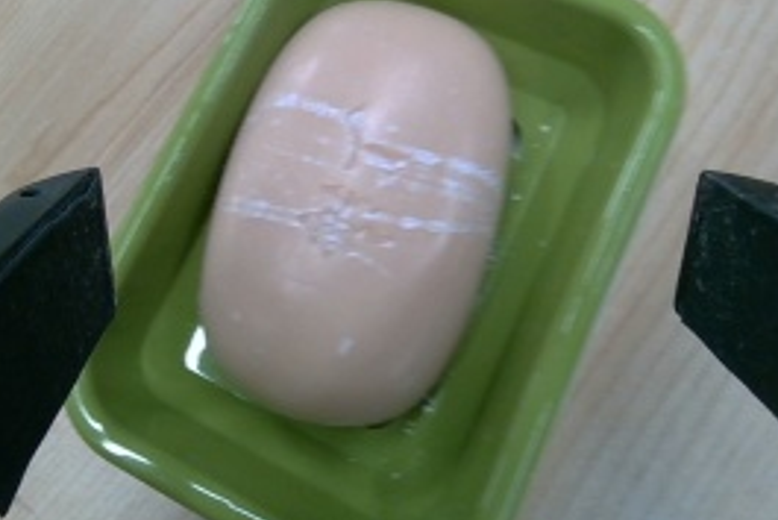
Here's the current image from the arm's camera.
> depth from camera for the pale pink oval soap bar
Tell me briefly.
Roughly 123 millimeters.
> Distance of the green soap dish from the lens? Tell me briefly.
Its depth is about 140 millimeters.
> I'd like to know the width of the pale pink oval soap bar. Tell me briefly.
Just about 55 millimeters.
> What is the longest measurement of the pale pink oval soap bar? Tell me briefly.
Looks like 89 millimeters.
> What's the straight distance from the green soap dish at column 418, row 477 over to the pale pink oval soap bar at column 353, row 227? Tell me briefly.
Straight line: 60 millimeters.
